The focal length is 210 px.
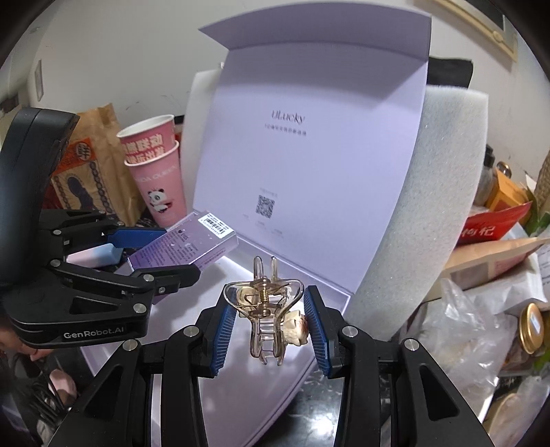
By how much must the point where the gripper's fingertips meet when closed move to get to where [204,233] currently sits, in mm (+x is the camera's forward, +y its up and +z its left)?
(48, 38, 59)

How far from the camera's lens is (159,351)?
0.063 meters

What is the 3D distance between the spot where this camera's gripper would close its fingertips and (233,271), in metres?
0.149

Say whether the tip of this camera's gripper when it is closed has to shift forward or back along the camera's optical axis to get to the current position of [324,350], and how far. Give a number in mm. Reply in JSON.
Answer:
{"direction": "back", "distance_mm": 63}

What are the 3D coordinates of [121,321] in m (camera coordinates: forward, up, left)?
(0.076, -0.041, 0.071)

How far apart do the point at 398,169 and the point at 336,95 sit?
0.081 m

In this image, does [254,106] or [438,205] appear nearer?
[438,205]

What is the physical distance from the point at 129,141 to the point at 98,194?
0.414 ft

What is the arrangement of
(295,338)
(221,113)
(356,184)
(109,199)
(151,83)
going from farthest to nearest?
1. (151,83)
2. (109,199)
3. (221,113)
4. (356,184)
5. (295,338)

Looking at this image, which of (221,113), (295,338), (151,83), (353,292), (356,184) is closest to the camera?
(295,338)

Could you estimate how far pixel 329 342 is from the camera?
0.222ft

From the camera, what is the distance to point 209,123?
0.227 meters

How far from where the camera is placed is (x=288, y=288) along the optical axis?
0.361 feet

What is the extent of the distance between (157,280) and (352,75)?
0.218 metres

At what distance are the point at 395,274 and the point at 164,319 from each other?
25.1 cm

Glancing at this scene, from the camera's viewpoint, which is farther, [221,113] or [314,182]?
[221,113]

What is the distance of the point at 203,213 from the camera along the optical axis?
19.8cm

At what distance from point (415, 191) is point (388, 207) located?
0.085 feet

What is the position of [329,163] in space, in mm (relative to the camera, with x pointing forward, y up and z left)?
(165, 59, -49)

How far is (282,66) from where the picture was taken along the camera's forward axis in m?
0.162

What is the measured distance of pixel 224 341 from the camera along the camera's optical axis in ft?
0.257

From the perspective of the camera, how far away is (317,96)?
15.5 centimetres

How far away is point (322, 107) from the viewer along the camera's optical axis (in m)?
0.155

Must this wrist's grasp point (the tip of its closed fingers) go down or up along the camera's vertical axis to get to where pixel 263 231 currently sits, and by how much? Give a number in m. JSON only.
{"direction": "up", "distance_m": 0.040}

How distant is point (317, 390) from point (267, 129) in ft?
0.866

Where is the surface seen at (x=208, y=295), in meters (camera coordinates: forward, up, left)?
(0.245, -0.075, 0.077)

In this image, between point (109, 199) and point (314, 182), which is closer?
point (314, 182)
